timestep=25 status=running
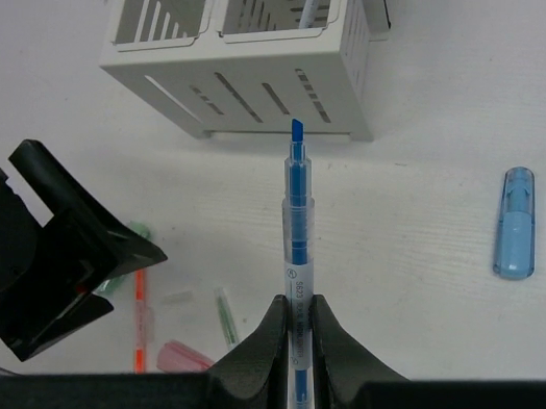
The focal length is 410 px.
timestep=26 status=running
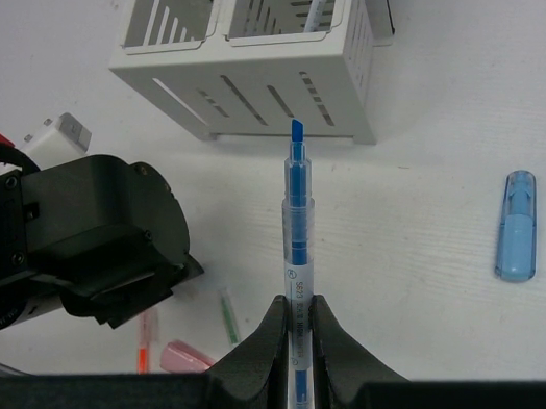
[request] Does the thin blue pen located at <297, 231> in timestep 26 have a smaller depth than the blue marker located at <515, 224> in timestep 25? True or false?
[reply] True.
